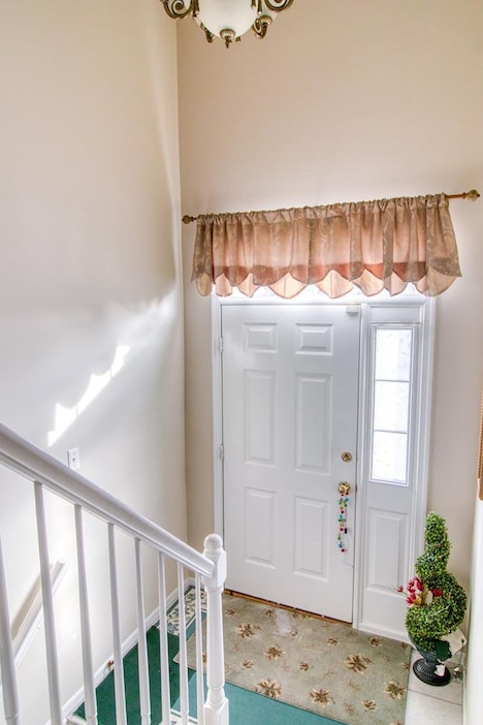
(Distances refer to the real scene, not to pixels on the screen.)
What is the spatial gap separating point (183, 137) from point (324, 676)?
3377 mm

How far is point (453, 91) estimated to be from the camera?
8.11 ft

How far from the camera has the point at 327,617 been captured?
120 inches

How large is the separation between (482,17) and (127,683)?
392 cm

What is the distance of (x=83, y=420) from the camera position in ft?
7.83

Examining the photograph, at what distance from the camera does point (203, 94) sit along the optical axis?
303cm

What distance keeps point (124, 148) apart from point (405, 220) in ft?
5.22

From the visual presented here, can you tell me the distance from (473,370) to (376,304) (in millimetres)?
639

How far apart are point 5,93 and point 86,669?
208cm

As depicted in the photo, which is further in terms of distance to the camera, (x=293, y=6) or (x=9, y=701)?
(x=293, y=6)

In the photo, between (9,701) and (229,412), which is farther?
(229,412)

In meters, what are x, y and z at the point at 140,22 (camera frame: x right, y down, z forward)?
(-0.57, -1.93, 2.68)

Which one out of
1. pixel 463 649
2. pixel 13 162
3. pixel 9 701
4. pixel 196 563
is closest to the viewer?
pixel 9 701

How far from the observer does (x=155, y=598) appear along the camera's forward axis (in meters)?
3.03

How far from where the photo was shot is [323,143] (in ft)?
9.05

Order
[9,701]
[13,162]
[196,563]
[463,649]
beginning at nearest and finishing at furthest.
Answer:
[9,701] → [196,563] → [13,162] → [463,649]

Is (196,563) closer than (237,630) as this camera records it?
Yes

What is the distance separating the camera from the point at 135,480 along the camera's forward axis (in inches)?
111

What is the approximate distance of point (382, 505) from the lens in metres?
2.84

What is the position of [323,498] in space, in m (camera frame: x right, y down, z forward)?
(0.53, 0.87, 3.00)

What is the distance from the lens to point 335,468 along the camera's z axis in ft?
9.63

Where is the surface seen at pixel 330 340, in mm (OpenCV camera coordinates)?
(546, -134, 2862)

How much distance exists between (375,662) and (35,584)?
6.37 ft
